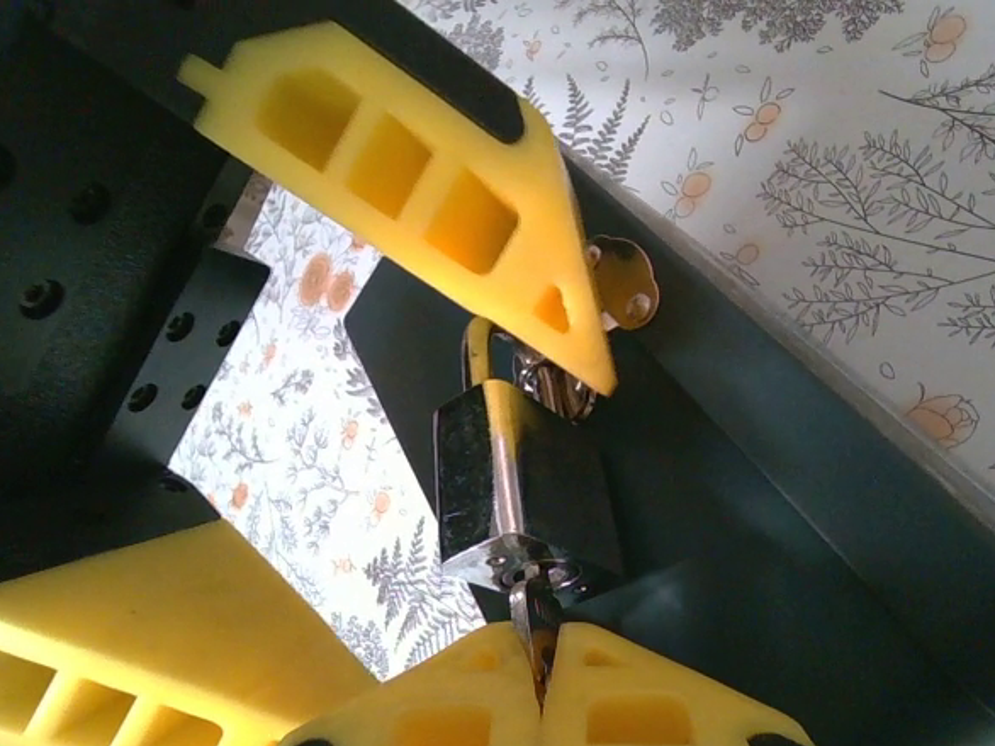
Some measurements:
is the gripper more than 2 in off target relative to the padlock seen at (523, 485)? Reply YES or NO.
NO.

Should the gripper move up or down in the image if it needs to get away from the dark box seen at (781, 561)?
down

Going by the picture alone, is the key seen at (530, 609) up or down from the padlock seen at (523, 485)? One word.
down

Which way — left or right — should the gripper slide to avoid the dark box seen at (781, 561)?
left

